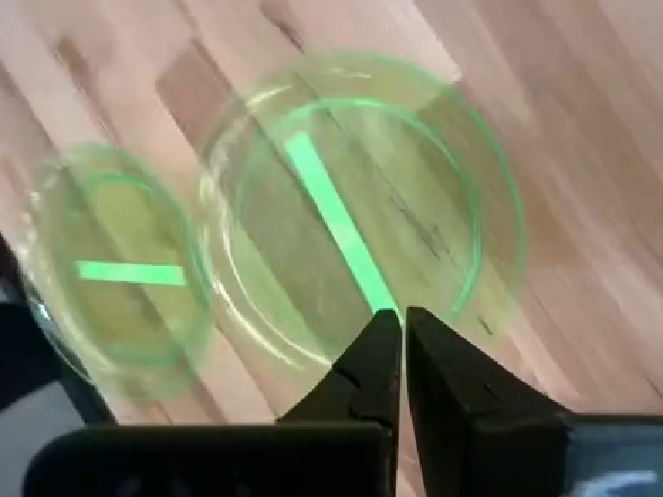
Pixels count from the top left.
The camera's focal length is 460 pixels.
From where the picture was taken, the surface at (118, 337) is about 31.0 cm away.
From where the picture was taken, the surface at (149, 88) is about 25.5 cm away.
From where the picture was taken, the surface at (43, 173) is about 30.8 cm away.
From where the picture was taken, the surface at (34, 290) is about 34.0 cm away.
From where the picture was taken, the surface at (575, 44) is about 16.4 cm away.
From where the picture was taken, the surface at (608, 83) is about 16.2 cm away.
